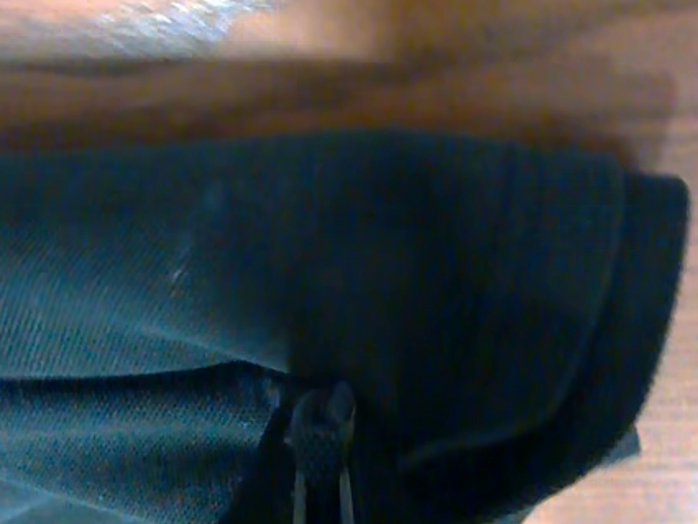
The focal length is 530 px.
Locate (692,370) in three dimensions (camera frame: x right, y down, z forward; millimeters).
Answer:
(85, 27, 137)

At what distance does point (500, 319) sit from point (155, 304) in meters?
0.071

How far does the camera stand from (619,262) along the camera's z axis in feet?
0.363

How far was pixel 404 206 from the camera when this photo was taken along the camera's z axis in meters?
0.106

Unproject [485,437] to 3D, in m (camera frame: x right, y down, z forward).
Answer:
(0.030, 0.038, 0.119)

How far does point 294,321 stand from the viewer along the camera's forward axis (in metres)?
0.109

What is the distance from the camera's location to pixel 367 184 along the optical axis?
4.13 inches

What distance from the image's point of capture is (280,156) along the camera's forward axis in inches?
4.15

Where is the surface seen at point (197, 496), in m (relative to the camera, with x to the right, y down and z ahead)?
(-0.035, 0.054, 0.122)

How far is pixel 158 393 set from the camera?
0.375 ft

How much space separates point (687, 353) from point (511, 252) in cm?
6.1

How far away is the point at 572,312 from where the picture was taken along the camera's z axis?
0.365 ft

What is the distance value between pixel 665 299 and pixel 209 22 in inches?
4.21

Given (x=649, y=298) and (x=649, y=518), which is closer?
(x=649, y=298)

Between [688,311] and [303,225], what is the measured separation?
9.3 cm

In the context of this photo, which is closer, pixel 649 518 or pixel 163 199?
pixel 163 199

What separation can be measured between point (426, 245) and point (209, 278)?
0.044 meters

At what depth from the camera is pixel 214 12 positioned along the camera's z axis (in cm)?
9.8

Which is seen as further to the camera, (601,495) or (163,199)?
(601,495)

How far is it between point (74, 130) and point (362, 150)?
62 mm

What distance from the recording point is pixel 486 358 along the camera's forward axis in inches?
4.50
